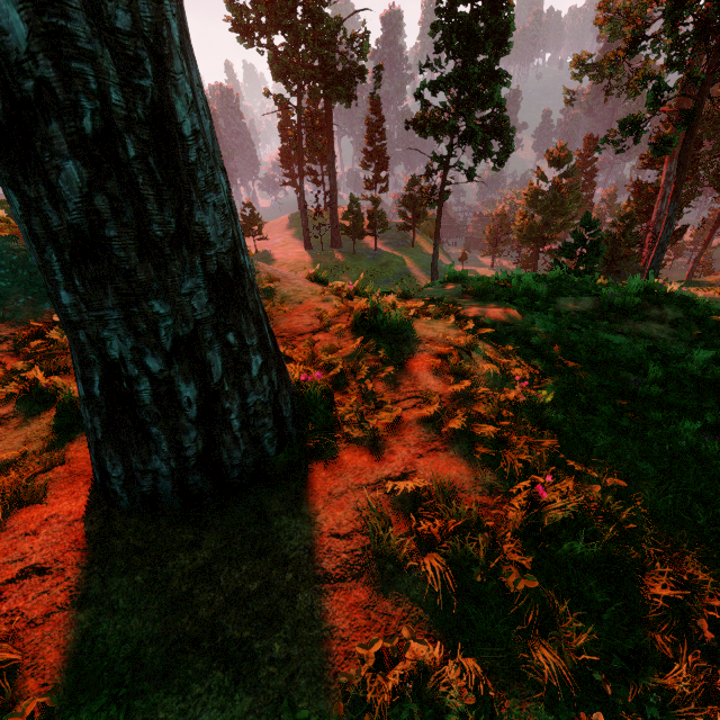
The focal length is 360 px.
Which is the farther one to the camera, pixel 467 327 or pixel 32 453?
pixel 467 327

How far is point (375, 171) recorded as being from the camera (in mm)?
54156

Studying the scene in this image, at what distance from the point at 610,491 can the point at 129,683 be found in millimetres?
3374

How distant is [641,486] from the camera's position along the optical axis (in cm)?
297

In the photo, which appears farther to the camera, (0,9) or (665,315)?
(665,315)

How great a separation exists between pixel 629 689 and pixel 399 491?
1.64 metres

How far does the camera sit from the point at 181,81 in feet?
5.69

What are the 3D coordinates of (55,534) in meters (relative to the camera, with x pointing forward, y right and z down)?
(2.44, -2.06, 1.19)

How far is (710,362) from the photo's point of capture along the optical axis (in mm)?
4684

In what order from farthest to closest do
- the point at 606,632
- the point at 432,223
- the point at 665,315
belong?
the point at 432,223, the point at 665,315, the point at 606,632

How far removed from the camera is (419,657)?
1.92 metres

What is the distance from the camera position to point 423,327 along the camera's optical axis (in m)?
4.52

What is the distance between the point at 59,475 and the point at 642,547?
4489 millimetres

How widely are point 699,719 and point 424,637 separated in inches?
53.8

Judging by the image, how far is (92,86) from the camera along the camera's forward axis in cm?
147

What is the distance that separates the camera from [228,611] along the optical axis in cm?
207

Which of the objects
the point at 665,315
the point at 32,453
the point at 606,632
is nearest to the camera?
the point at 606,632

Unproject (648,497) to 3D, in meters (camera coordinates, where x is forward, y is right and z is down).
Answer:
(2.89, 2.32, 1.11)

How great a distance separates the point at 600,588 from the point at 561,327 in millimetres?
3771

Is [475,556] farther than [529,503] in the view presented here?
No

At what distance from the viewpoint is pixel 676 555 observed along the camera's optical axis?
2523mm

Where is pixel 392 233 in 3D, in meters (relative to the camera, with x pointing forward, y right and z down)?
(52.75, 4.70, -18.54)

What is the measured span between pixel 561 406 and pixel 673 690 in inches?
80.5
